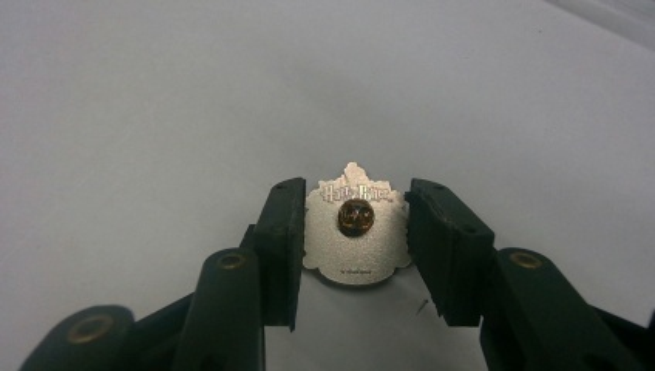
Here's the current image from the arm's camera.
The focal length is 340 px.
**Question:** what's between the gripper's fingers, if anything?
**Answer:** a silvery metal pin badge

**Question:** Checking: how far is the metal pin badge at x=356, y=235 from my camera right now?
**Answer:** It's about 0.091 m away.

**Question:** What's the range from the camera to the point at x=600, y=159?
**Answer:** 0.116 m from the camera.

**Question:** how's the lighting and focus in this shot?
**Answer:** dim and a bit soft

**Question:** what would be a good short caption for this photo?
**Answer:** back of a harry potter pin in a gripper

